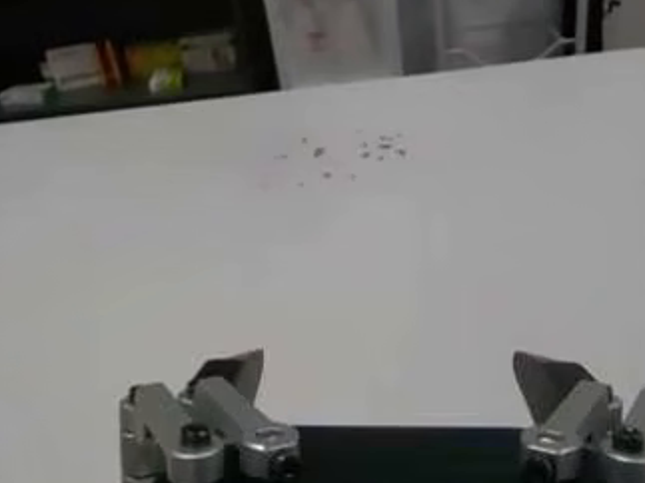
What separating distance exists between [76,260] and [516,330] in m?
0.30

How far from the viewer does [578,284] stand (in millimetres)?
357

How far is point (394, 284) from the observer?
38.2 centimetres

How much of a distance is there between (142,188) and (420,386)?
0.31m

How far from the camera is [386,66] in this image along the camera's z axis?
154.3 cm

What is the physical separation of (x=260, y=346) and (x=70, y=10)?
70.19 inches

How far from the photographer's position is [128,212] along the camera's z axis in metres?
0.51

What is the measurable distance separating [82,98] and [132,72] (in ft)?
0.53

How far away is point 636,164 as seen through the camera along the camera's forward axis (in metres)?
0.45

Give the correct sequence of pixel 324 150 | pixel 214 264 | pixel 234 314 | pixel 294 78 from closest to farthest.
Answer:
1. pixel 234 314
2. pixel 214 264
3. pixel 324 150
4. pixel 294 78

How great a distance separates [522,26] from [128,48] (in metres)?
1.12

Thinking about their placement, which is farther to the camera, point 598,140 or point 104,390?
point 598,140

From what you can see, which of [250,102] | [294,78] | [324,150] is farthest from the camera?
[294,78]

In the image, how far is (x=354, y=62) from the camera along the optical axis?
1.55 meters

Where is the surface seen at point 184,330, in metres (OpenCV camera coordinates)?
(-0.078, 0.050, 0.379)

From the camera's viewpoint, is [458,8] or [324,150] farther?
[458,8]

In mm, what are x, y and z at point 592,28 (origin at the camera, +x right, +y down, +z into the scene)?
(710, -559, 1656)

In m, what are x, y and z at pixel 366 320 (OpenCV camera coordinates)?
(0.024, 0.043, 0.360)

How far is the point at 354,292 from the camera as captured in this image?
381 millimetres

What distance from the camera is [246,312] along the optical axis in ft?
1.26

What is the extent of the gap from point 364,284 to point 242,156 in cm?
21.5

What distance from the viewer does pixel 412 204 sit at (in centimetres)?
45.0

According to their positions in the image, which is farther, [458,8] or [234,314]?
[458,8]
